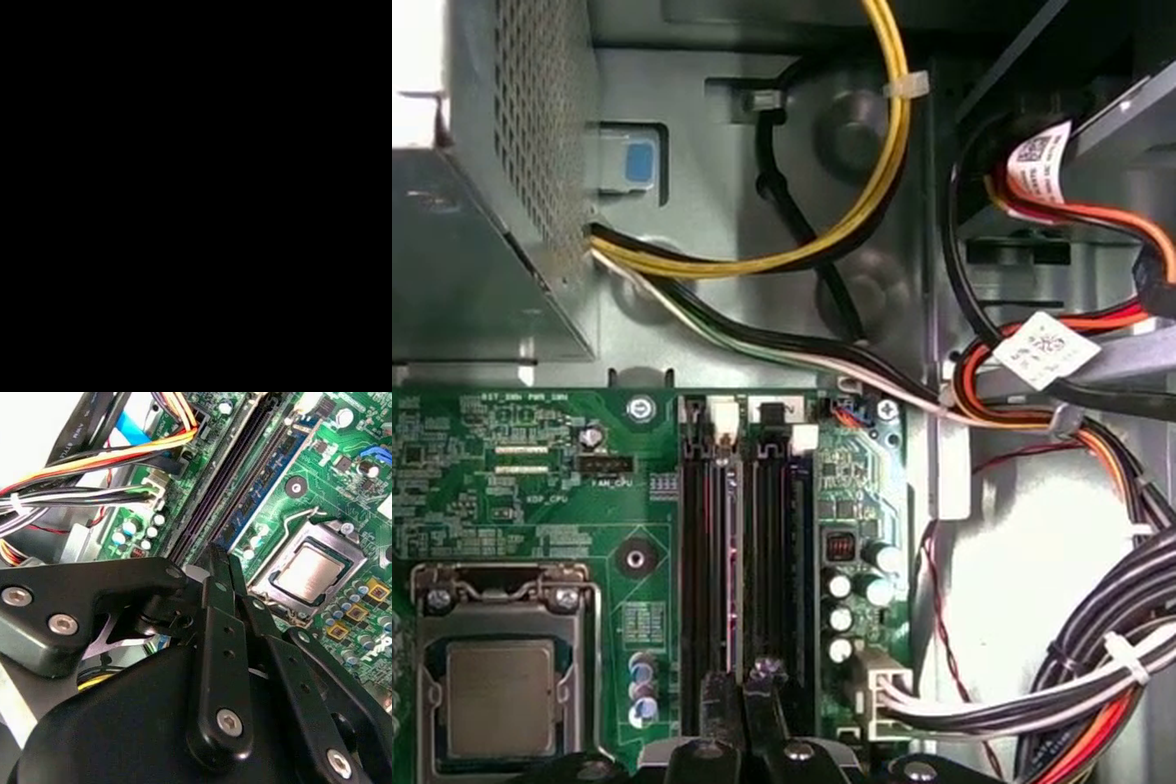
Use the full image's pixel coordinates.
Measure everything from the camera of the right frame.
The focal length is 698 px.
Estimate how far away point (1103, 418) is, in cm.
19.0
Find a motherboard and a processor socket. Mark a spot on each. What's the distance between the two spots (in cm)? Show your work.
Motherboard: at (540, 509), depth: about 20.1 cm
Processor socket: at (498, 691), depth: about 19.3 cm
Offset across the image: about 5.1 cm
Depth offset = 20.1 - 19.3 = 0.8 cm
Total distance = sqrt(offset across the image^2 + depth offset^2) = sqrt(5.1^2 + 0.8^2) = 5.2 cm
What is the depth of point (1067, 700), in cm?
15.5
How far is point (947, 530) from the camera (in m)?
0.22
